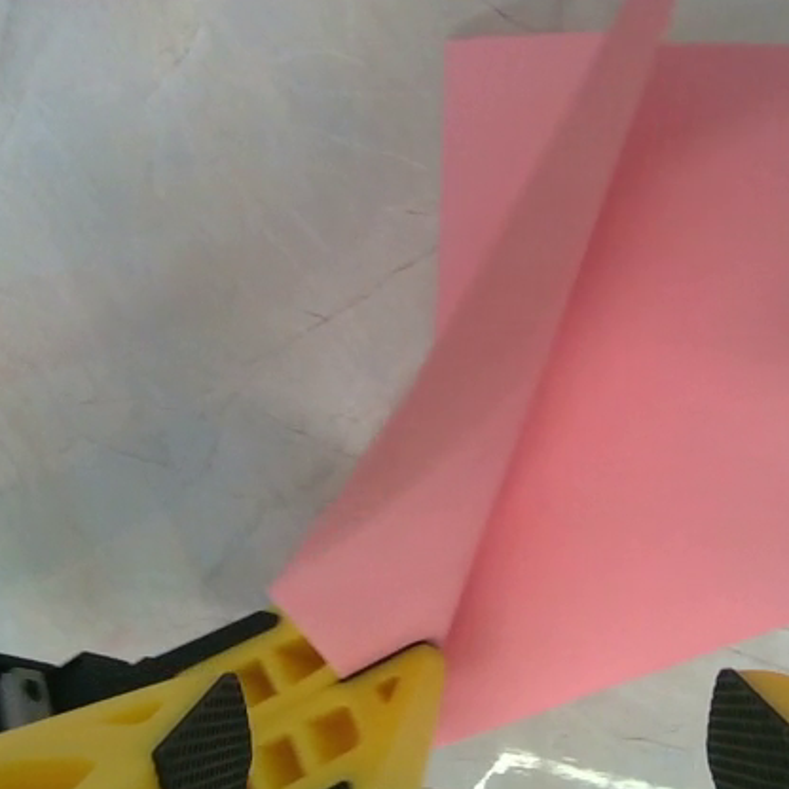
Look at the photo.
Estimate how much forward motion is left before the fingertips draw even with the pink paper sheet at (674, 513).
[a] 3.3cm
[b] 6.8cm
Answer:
[b]
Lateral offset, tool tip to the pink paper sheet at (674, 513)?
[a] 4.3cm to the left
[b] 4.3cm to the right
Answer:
[b]
